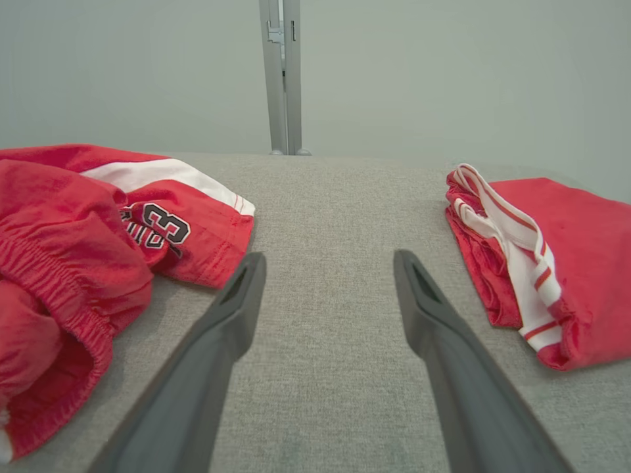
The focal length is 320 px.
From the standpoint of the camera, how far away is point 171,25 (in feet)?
1.98

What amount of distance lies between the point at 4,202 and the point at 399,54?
2.221 feet

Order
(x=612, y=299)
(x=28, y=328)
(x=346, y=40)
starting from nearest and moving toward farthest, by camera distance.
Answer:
(x=28, y=328), (x=612, y=299), (x=346, y=40)

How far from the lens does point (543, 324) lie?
0.628 ft

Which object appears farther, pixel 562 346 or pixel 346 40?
pixel 346 40

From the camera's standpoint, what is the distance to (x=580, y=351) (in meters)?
0.17

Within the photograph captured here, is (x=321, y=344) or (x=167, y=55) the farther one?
(x=167, y=55)

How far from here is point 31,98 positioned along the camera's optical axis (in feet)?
2.20

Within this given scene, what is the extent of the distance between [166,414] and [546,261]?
203mm

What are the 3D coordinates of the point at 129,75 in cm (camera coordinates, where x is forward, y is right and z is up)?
(65.4, -38.3, 33.1)

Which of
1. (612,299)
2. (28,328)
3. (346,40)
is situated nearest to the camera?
(28,328)

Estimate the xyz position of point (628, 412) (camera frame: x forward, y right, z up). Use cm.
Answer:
(17.0, 17.4, -9.8)

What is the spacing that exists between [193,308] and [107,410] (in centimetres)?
7.3

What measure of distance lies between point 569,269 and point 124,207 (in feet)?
0.97

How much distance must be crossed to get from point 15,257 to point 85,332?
0.05 meters

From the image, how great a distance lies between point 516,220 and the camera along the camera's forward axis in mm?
228

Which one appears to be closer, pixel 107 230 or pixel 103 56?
pixel 107 230

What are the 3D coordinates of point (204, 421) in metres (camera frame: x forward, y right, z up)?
(0.063, -0.022, -0.036)

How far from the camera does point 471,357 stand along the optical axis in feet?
0.23

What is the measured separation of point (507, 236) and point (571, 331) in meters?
0.08

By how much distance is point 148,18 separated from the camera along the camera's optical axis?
0.60m

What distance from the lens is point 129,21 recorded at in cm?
59.8

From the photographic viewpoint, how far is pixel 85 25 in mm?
599
